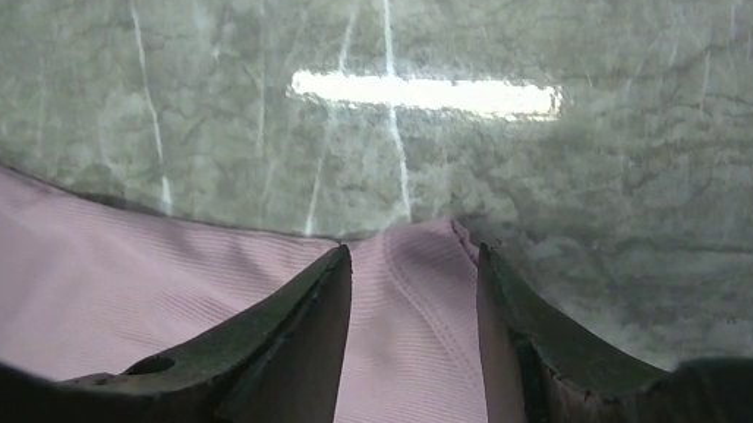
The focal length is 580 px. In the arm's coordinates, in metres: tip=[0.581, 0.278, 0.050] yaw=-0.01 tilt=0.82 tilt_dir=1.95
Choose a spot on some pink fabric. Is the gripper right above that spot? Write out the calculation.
Pink fabric: pixel (71, 287)
Spot straight below the gripper: (445, 240)
Error right in the picture ≈ -0.171 m
Error up in the picture ≈ -0.037 m
Picture right, in the arm's axes = (cos(yaw), sin(yaw)) = (cos(-0.01), sin(-0.01)) = (1.000, -0.010)
Picture up, in the arm's axes = (-sin(yaw), cos(yaw)) = (0.010, 1.000)
Move = error right × picture right + error up × picture up = -0.171 × (1.000, -0.010) + (-0.037) × (0.010, 1.000) = (-0.171, -0.035) m
Target = tip + move = (0.581, 0.278) + (-0.171, -0.035) = (0.410, 0.243) m
Distance to move = √((-0.171)² + (-0.035)²) = 0.175 m
Lined up (within 0.02 m)? 0.175 ≥ 0.02, so no
